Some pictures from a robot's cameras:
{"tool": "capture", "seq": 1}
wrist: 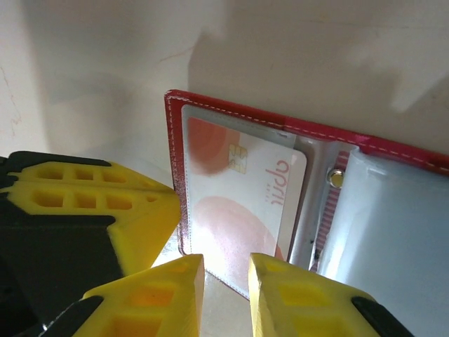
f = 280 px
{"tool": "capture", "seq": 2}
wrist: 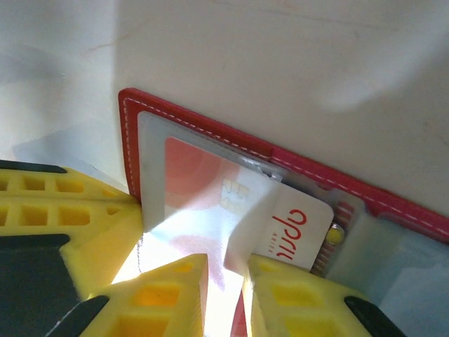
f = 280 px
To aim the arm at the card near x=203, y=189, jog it 8 mm to the left and 26 mm up.
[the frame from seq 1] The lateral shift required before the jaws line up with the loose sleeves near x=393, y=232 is 46 mm to the right.
